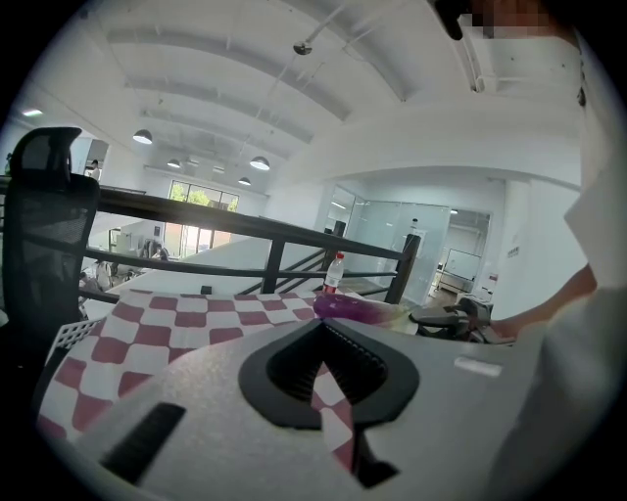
Need depth of the surface at <298, 275> from the camera. I need it in feet. Answer in JSON.

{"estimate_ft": 2.6}

Need depth of the surface at <399, 231> from the camera. I need it in feet. Answer in JSON.

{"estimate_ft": 12.6}

Need depth of the surface at <264, 175> from the camera. I need it in feet. Answer in JSON.

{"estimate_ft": 18.3}

Need depth of the surface at <368, 153> from the camera. I need it in feet. Answer in JSON.

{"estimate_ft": 7.7}

Need depth of the surface at <413, 255> from the camera. I need it in feet. Answer in JSON.

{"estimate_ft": 5.8}

Need depth of the surface at <218, 324> from the camera. I need it in feet. Answer in JSON.

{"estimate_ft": 1.1}

